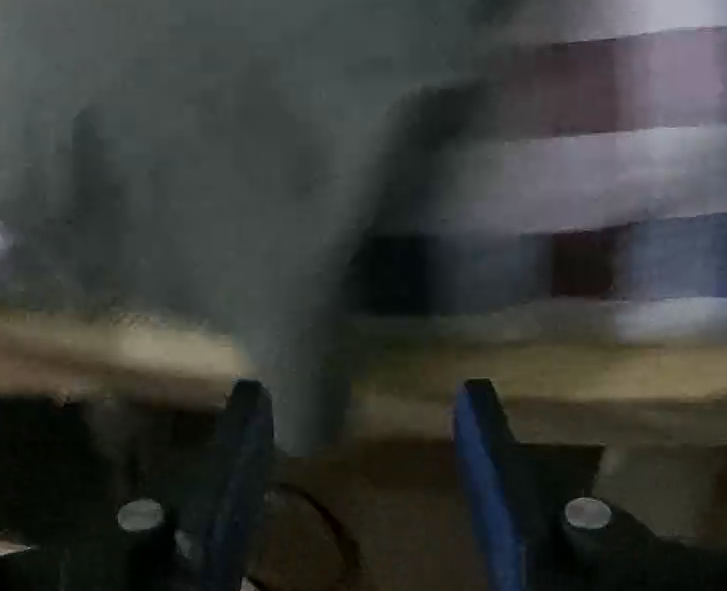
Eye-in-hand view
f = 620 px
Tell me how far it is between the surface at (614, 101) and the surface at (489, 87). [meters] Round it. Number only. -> 0.04
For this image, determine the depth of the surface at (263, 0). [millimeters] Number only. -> 175
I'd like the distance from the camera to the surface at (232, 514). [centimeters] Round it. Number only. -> 9
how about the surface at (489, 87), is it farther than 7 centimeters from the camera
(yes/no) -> Yes
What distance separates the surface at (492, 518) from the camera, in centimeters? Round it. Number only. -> 9
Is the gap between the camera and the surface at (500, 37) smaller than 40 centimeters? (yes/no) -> Yes
